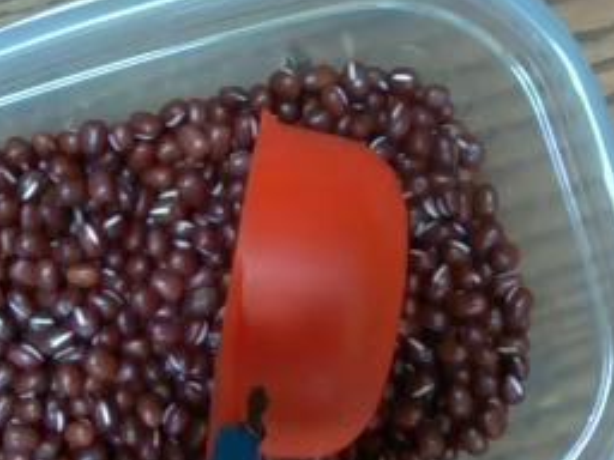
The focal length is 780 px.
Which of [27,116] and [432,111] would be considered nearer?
[27,116]

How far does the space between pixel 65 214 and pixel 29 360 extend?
0.103 feet

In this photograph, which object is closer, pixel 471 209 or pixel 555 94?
pixel 555 94

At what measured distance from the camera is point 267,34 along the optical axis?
0.489 feet

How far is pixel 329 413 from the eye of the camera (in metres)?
0.128

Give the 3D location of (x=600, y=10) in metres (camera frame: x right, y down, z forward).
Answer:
(0.080, -0.060, 0.221)

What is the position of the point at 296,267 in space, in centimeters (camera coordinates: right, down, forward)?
(-0.2, 0.6, 12.3)

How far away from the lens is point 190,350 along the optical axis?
16.1cm

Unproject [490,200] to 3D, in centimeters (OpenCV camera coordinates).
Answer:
(3.9, -0.6, 17.2)

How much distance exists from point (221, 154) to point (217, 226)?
16mm

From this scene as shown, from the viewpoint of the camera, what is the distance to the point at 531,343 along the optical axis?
0.187 metres

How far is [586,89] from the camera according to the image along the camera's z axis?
140 millimetres

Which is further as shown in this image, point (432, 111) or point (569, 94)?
point (432, 111)

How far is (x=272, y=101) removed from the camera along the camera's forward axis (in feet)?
0.566

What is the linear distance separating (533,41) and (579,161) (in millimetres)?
23

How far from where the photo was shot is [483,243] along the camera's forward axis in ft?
0.560

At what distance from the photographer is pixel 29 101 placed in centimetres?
14.4

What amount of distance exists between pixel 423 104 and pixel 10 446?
0.113 meters

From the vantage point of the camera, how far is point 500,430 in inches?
6.50

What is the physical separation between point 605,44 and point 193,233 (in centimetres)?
13.0

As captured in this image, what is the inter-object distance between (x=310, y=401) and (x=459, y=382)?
53mm
